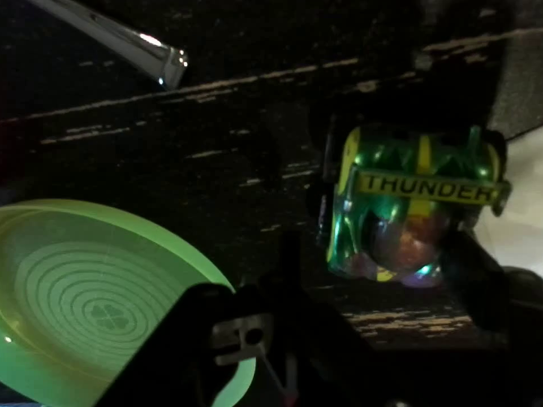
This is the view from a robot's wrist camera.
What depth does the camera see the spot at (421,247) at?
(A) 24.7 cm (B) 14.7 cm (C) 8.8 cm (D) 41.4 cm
B
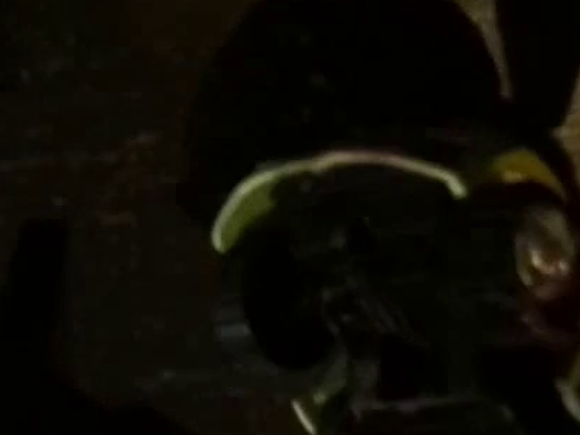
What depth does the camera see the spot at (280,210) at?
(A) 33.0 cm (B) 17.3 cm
B
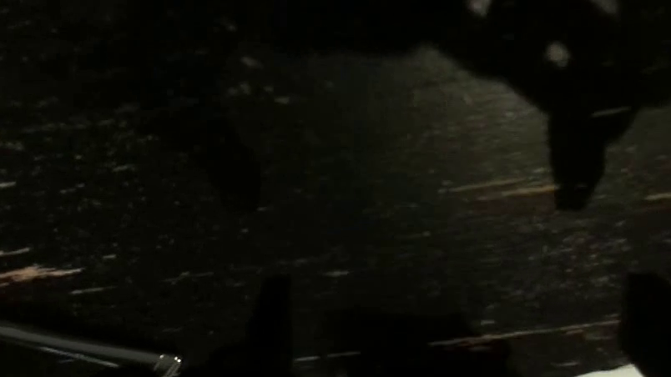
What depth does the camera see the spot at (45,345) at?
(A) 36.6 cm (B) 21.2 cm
B
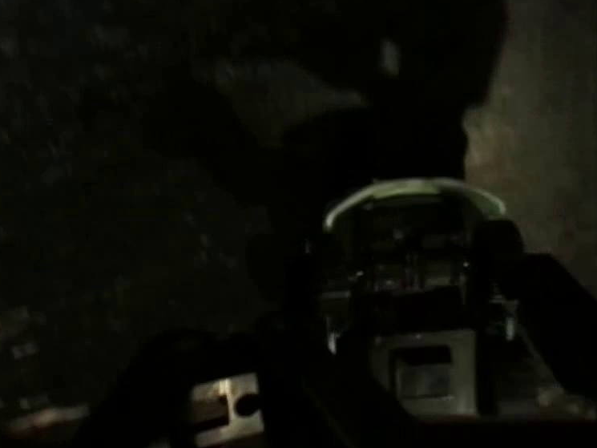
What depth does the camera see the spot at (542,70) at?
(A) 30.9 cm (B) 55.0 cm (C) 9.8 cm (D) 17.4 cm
D
